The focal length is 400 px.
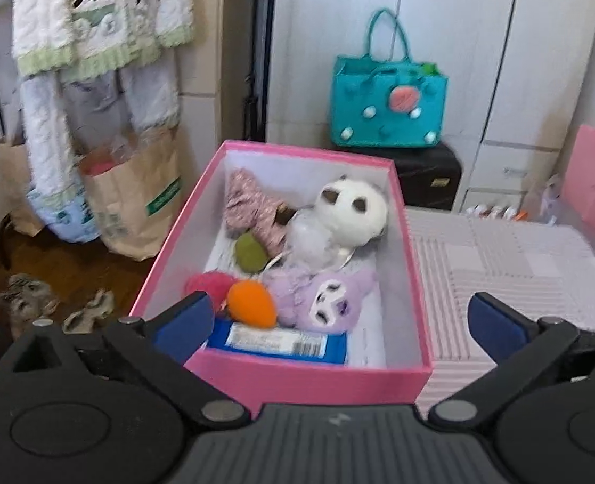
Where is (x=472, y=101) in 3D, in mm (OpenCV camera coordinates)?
(541, -435, 1098)

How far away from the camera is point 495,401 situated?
6.1cm

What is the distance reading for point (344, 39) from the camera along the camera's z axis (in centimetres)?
100.0

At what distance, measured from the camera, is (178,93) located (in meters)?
1.216

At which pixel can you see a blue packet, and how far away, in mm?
[276,344], 344 mm

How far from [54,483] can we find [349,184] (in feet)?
1.357

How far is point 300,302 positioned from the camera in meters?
0.371

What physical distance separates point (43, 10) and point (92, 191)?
0.558 m

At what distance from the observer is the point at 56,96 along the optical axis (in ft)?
2.412

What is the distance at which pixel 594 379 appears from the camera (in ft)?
0.191

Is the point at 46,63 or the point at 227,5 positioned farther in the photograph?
the point at 227,5

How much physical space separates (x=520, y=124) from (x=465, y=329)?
104.0 centimetres

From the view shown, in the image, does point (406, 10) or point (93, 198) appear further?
point (93, 198)

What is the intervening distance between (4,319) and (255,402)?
114.2 cm

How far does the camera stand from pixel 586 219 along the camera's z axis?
941 millimetres

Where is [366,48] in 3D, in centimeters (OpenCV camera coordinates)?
(18.7, -54.2, 101.5)

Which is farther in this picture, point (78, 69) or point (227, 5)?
point (227, 5)

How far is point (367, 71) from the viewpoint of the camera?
951 mm
